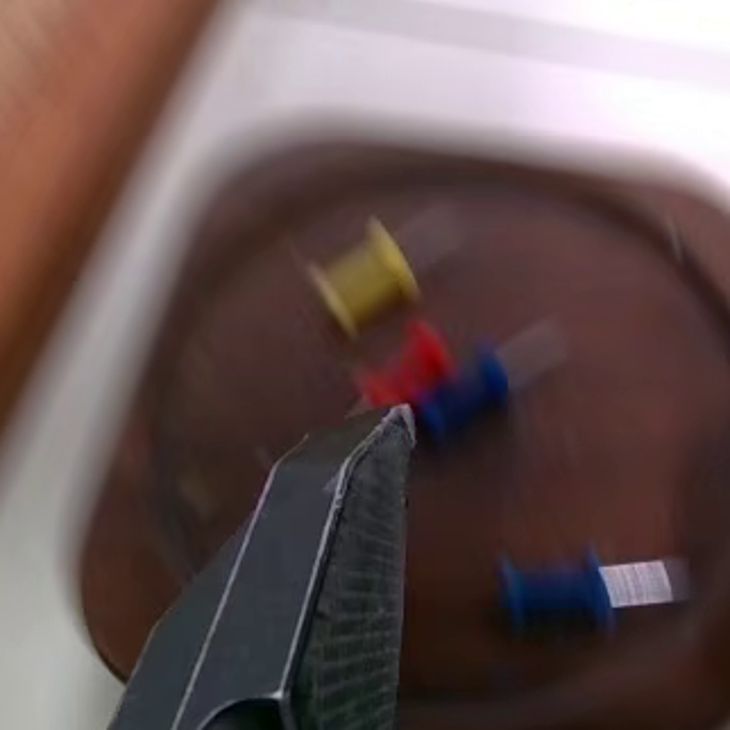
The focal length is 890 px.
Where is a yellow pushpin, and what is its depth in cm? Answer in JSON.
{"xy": [375, 277], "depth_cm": 13.8}
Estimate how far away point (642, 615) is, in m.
0.113
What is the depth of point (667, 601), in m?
0.114
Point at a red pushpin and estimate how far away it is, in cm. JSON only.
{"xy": [420, 368], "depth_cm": 13.1}
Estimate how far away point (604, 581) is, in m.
0.115
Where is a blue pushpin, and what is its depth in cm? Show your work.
Pixel: (581, 592)
Edges: (502, 590), (683, 590)
Apparent span = 683 - 502 = 181 px
Physical span ≈ 2.4 cm
Distance from the camera = focal length · physical span / apparent span = 890 · 2.4 / 181 = 11.8 cm
